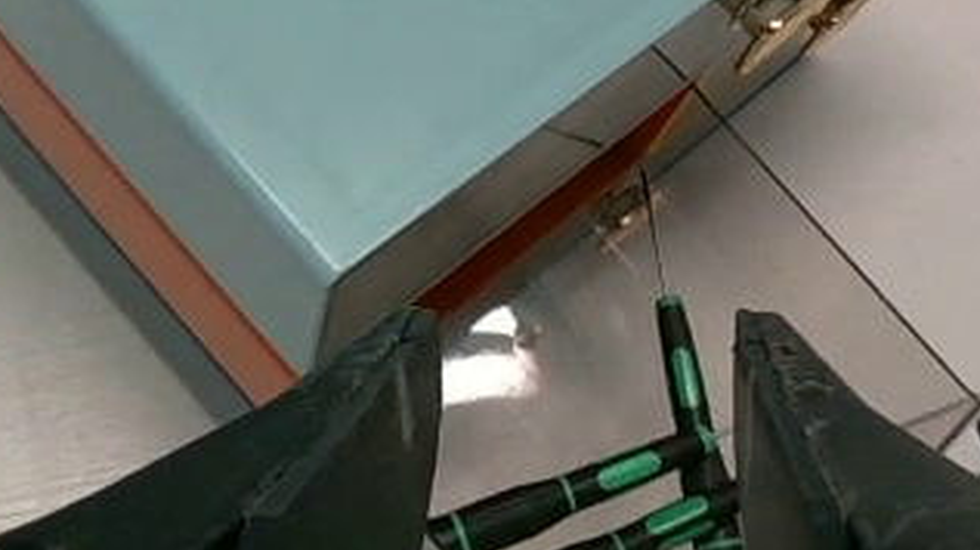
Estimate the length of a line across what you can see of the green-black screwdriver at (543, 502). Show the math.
Real size ≈ 9.6 cm
Endpoints: (438, 546), (713, 433)
Size in the image = √((713 − 438)² + (546 − 433)²) = 297 px
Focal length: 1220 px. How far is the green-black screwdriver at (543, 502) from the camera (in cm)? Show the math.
Depth = focal length × real size / size in the image = 1220 × 9.6 / 297 = 39.4 cm
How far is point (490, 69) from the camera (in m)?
0.273
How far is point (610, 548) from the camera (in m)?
0.368
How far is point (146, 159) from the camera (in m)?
0.290
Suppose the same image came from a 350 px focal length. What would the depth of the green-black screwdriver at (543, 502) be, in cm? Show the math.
Depth = focal length × real size / size in the image = 350 × 9.6 / 297 = 11.3 cm
